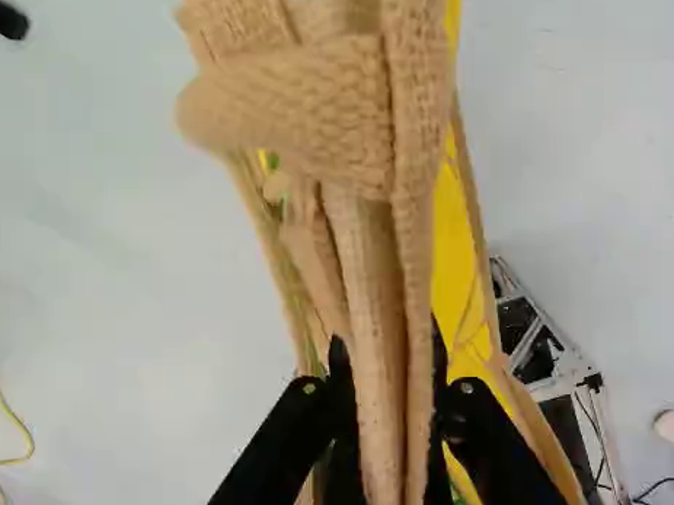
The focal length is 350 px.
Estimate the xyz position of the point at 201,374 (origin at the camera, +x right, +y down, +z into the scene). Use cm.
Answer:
(-44.6, 40.8, 125.5)

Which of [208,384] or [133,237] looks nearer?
[133,237]

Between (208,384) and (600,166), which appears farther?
(208,384)

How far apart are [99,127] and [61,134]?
111 mm

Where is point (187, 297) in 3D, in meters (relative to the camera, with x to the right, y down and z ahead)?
(-0.456, 0.138, 1.157)

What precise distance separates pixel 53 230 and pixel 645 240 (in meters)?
1.73

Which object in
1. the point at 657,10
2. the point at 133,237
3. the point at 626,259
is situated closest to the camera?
the point at 657,10

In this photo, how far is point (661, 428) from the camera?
1062 mm

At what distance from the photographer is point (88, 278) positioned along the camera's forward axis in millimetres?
1174

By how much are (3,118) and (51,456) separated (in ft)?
4.02

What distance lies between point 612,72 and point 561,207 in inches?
14.04

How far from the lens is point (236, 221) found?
1.04 meters

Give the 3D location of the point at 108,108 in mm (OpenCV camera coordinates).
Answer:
(-591, -379, 979)

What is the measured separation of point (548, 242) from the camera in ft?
3.06

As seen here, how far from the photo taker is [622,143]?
814mm

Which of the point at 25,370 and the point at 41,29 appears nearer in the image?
the point at 41,29

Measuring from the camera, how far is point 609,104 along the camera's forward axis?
78.9 centimetres

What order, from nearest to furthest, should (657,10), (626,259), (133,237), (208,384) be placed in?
(657,10) < (626,259) < (133,237) < (208,384)

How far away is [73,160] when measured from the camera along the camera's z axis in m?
1.04

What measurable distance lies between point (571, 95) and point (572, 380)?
0.72m

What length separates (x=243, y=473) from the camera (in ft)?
0.34

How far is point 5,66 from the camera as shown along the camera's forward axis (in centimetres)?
97.5

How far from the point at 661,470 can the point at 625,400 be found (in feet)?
1.30
